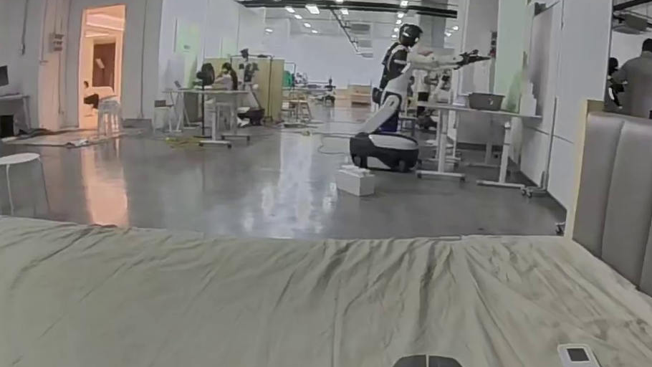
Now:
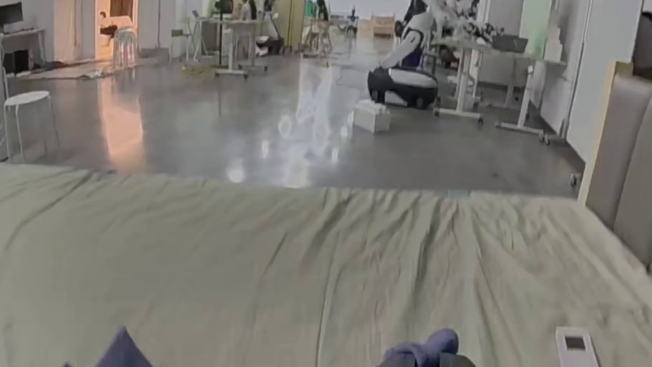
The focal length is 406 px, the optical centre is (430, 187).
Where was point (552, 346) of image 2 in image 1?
[555, 359]
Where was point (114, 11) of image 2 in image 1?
[97, 80]
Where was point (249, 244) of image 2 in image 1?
[255, 288]
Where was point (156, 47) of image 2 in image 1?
[139, 118]
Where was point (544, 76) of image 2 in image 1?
[521, 131]
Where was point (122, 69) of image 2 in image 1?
[105, 139]
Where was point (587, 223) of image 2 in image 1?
[575, 254]
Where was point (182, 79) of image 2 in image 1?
[166, 150]
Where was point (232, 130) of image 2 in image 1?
[217, 197]
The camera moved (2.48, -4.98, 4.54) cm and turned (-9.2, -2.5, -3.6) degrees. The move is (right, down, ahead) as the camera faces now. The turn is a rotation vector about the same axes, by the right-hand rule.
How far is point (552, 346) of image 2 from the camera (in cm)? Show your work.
Same point in image 1: (555, 359)
Lens distortion: too large to triangulate
Depth ~ 53.0 cm
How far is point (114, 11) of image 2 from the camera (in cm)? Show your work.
Same point in image 1: (97, 80)
Lens distortion: too large to triangulate
Depth ~ 540.7 cm
